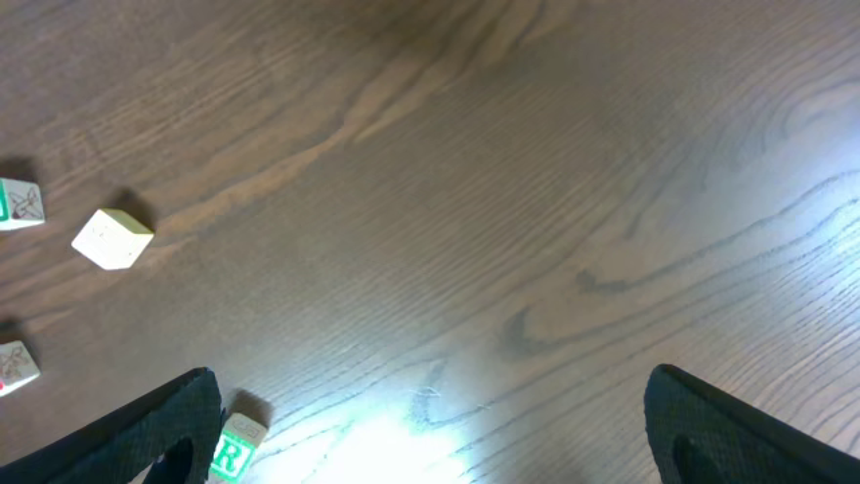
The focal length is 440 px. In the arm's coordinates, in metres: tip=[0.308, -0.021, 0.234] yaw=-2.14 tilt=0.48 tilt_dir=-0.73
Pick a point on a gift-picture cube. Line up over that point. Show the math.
Gift-picture cube: at (243, 434)
Spot straight below the gripper: (402, 298)
Gap right in the picture ≈ -0.113 m
Gap up in the picture ≈ -0.095 m
Picture right, in the arm's axes = (cos(yaw), sin(yaw)) = (cos(-2.14), sin(-2.14)) = (-0.539, -0.842)
Picture up, in the arm's axes = (-sin(yaw), cos(yaw)) = (0.842, -0.539)
Move = gap right · picture right + gap up · picture up = -0.113 · (-0.539, -0.842) + (-0.095) · (0.842, -0.539) = (-0.019, 0.146) m
Goal = tip + move = (0.308, -0.021) + (-0.019, 0.146) = (0.289, 0.125) m
Length of the move = √((-0.019)² + 0.146²) = 0.147 m
Lined up to begin with (within 0.02 m)? 0.147 ≥ 0.02, so no
